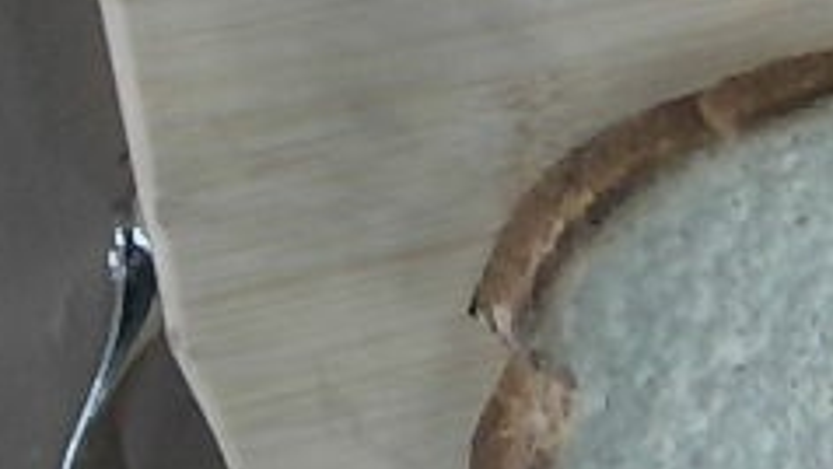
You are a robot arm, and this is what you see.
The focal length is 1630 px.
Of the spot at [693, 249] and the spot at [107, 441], the spot at [107, 441] is lower.
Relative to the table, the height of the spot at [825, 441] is two centimetres.
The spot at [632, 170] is two centimetres above the table.
